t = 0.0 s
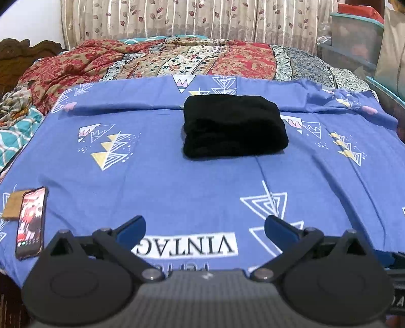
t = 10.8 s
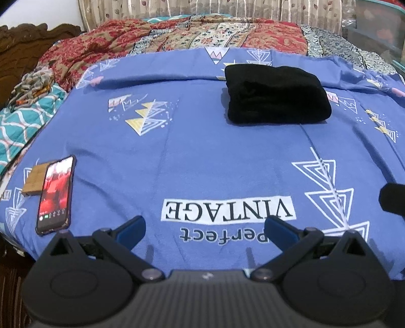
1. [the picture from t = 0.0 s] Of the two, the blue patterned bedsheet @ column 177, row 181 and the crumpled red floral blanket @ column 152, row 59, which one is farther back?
The crumpled red floral blanket.
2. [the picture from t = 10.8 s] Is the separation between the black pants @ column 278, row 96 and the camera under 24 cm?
No.
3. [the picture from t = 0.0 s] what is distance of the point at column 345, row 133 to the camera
About 45.9 cm.
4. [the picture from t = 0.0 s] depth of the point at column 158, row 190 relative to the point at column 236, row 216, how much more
About 4.4 cm.
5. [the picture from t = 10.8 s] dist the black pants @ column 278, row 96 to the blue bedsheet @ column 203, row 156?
About 17.7 cm.
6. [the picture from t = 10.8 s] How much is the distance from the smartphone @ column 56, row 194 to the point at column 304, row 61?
About 75.7 cm.
